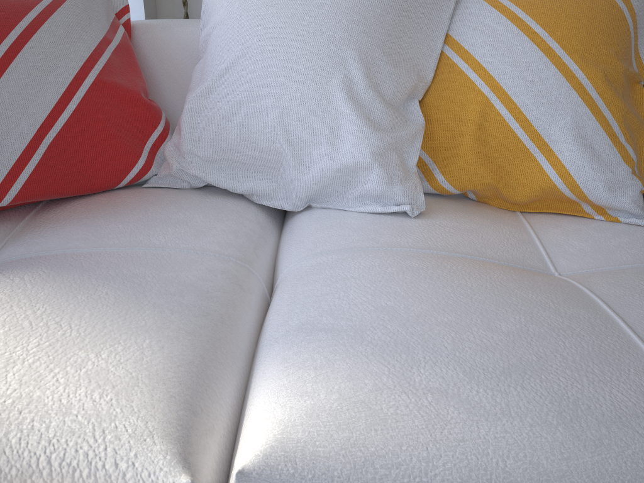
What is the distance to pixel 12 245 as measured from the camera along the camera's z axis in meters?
0.85

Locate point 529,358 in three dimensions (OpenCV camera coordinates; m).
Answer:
(0.20, 0.11, 0.54)

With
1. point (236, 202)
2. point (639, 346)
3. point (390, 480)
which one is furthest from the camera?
point (236, 202)

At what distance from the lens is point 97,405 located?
48 cm

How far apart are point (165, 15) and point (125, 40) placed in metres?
5.72

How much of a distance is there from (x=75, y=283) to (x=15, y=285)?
7 centimetres

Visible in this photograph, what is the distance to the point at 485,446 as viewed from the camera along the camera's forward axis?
458 millimetres

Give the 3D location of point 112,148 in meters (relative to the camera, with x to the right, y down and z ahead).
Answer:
(-0.37, -0.16, 0.99)

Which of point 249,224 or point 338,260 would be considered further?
point 249,224

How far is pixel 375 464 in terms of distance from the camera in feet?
1.47

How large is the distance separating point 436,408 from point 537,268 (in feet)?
1.33

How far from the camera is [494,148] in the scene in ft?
3.10

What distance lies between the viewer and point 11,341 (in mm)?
548

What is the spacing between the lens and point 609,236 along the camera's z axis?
2.85 ft

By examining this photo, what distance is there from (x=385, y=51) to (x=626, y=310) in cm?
55

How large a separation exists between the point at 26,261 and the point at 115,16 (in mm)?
621

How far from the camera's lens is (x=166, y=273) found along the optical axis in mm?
720

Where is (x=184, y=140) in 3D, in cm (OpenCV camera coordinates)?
(-25, -18, 100)

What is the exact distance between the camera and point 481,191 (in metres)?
0.96

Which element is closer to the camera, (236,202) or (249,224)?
(249,224)

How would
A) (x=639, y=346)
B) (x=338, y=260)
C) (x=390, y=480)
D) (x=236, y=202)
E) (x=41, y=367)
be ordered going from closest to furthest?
(x=390, y=480) → (x=41, y=367) → (x=639, y=346) → (x=338, y=260) → (x=236, y=202)

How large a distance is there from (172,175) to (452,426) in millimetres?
740

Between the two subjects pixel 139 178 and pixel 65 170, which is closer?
pixel 65 170
